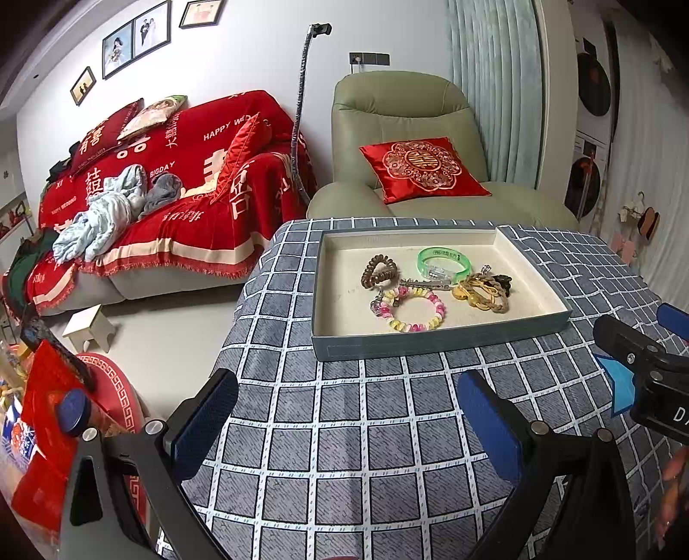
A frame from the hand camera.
the point at (464,449) camera distance: 0.165 m.
depth to the point at (251,246): 0.871 m.
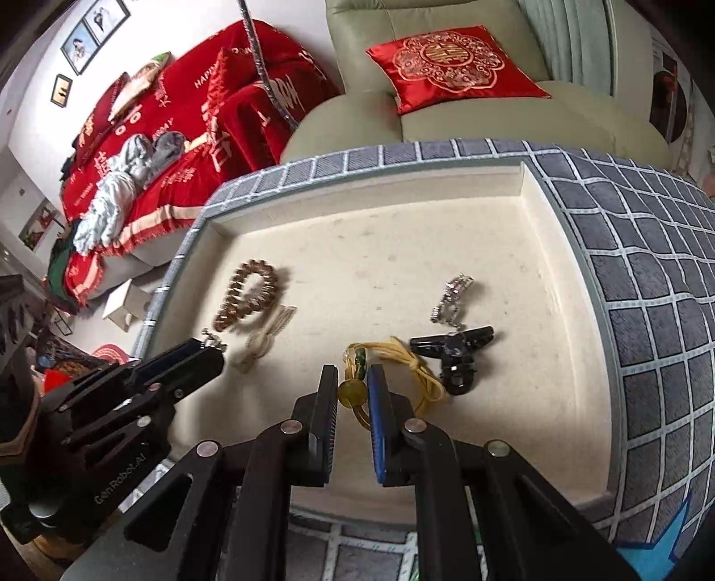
the point at (411,147) camera distance: 0.247 m.
depth to the point at (545,144): 0.191 m.
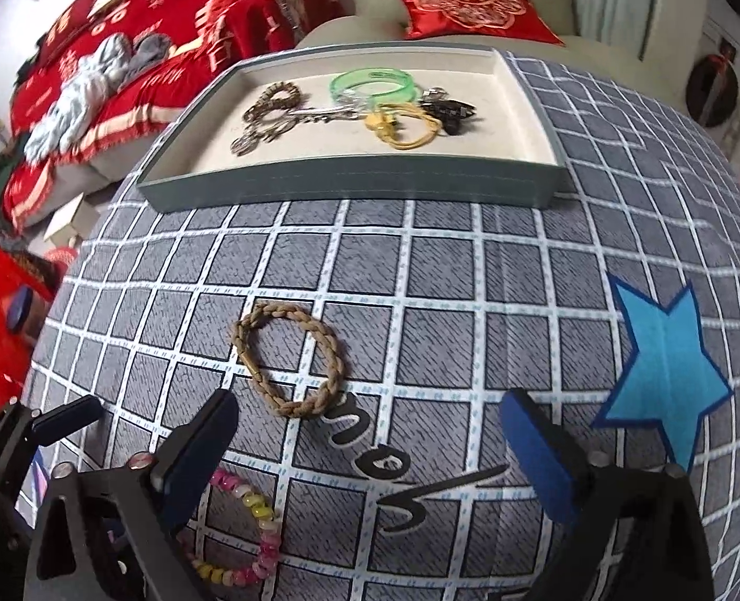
the point at (605,377) camera distance: 0.123 m.
depth to the point at (146,434): 0.133 m.
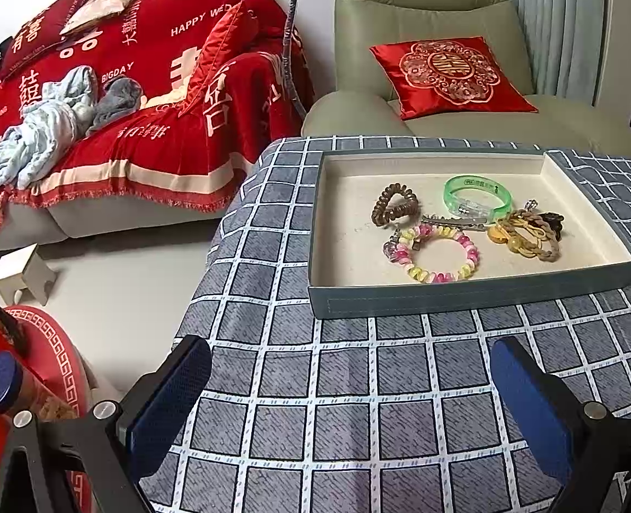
the point at (505,449) camera distance: 0.152 m.
depth to the point at (188,368): 0.091 m.
